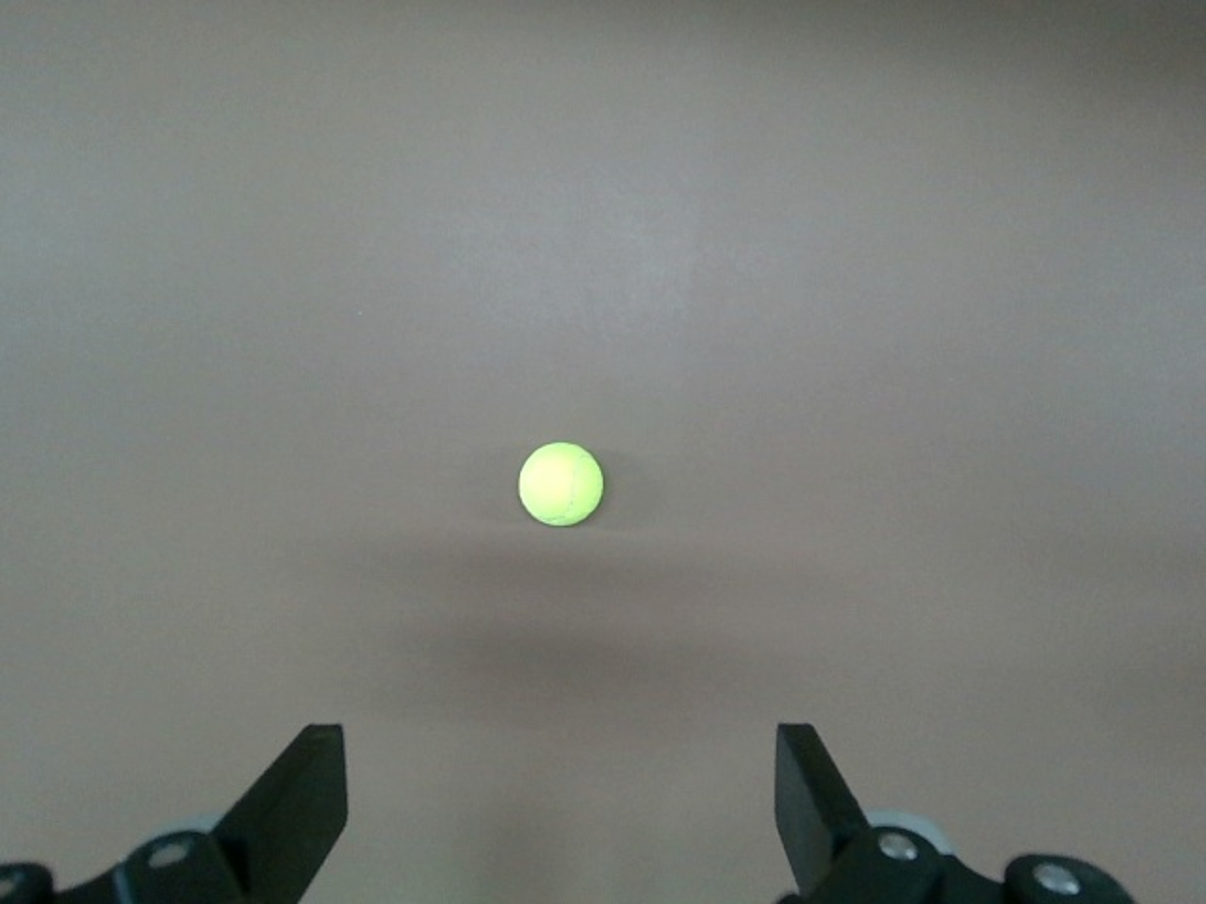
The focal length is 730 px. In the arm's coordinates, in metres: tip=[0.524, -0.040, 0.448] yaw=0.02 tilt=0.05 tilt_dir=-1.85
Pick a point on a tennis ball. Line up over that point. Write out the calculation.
Tennis ball: pixel (558, 475)
Going straight down, the gripper lands at: (605, 459)
Gap right in the picture ~ -0.035 m
Gap up in the picture ~ -0.004 m
Picture right, in the arm's axes = (cos(yaw), sin(yaw)) = (cos(0.02), sin(0.02)) = (1.000, 0.020)
Picture up, in the arm's axes = (-sin(yaw), cos(yaw)) = (-0.020, 1.000)
Move = gap right * picture right + gap up * picture up = -0.035 * (1.000, 0.020) + (-0.004) * (-0.020, 1.000) = (-0.035, -0.005) m
Target = tip + move = (0.524, -0.040) + (-0.035, -0.005) = (0.489, -0.045) m
Distance to move = sqrt((-0.035)**2 + (-0.005)**2) = 0.035 m
Lined up to begin with (within 0.02 m)? 0.035 >= 0.02, so no
